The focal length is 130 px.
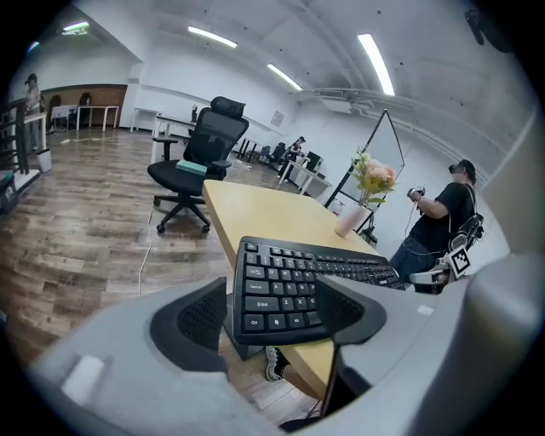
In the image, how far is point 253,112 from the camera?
12.954 feet

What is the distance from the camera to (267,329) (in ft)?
0.36

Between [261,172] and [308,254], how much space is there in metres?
4.22

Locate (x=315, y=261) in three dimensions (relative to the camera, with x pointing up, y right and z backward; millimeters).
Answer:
(-78, 76, -215)

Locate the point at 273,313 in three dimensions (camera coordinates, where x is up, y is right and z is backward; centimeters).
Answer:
(-10.9, 0.2, -12.5)

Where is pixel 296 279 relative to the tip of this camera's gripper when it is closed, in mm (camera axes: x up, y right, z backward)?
(-35, 27, -60)

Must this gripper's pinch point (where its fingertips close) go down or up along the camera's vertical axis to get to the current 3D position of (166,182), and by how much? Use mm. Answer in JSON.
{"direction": "up", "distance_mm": 295}

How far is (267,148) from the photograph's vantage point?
475.2 centimetres

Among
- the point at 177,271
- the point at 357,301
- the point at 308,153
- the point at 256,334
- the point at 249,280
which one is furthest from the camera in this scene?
the point at 308,153

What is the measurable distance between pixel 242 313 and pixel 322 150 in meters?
4.56

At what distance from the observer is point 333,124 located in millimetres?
3401

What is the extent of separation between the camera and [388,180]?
0.35 metres

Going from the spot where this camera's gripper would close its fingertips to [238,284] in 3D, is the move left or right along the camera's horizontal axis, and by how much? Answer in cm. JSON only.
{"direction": "left", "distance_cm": 4.8}

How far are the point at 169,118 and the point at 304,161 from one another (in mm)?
3232

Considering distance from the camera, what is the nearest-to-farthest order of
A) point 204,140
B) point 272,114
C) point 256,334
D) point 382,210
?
point 256,334
point 204,140
point 382,210
point 272,114

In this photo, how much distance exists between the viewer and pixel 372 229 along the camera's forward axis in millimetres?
2206

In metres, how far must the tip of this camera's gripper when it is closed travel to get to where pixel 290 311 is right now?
0.06

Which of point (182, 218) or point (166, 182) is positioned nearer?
point (166, 182)

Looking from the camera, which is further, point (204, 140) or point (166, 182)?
point (204, 140)

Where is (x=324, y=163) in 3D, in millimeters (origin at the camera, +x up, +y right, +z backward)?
(1666, 1622, -3643)

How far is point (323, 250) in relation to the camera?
24.3 centimetres

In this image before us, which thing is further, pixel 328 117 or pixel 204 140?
pixel 328 117

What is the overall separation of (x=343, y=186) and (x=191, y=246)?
1467 mm

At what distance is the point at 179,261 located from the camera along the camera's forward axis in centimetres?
79.4

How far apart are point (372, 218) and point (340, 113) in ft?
11.24

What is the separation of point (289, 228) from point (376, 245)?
10.516 feet

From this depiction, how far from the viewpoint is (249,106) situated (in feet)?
12.24
